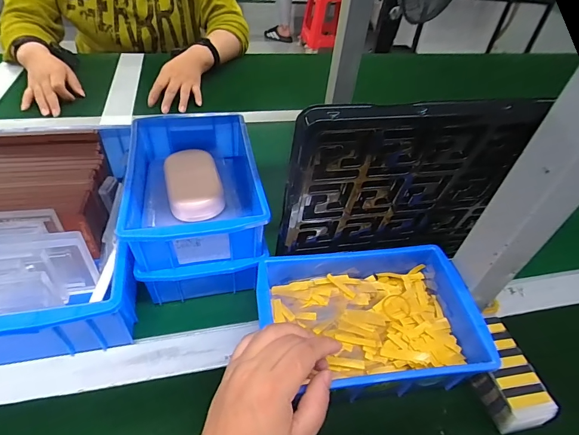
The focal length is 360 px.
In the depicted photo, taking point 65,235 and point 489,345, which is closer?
point 489,345

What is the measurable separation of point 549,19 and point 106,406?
254.5 cm

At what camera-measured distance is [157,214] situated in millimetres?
383

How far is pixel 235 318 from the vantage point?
41.2 cm

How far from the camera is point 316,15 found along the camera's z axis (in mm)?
2433

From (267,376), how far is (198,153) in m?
0.273

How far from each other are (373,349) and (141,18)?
2.911 feet

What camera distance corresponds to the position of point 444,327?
354mm

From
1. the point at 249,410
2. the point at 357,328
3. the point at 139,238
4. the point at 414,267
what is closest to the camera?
the point at 249,410

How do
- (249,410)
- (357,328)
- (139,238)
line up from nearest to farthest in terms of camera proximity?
1. (249,410)
2. (139,238)
3. (357,328)

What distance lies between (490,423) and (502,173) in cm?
22.5

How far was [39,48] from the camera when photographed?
66.4 cm

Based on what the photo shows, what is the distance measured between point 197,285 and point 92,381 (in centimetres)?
12.6

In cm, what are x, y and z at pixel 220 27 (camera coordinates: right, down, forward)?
(-16.2, -44.7, 84.1)

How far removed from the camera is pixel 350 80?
621 millimetres

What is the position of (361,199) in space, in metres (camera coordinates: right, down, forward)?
(0.064, -0.016, 0.318)

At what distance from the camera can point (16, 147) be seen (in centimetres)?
43.6

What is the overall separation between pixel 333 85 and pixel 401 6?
1.908ft

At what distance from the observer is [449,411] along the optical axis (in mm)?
335

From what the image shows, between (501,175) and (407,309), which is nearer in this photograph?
(501,175)

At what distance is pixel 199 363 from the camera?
34.1 cm

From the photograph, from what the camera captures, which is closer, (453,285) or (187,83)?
(453,285)

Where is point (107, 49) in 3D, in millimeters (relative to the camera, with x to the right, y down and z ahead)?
(-436, -403, 858)
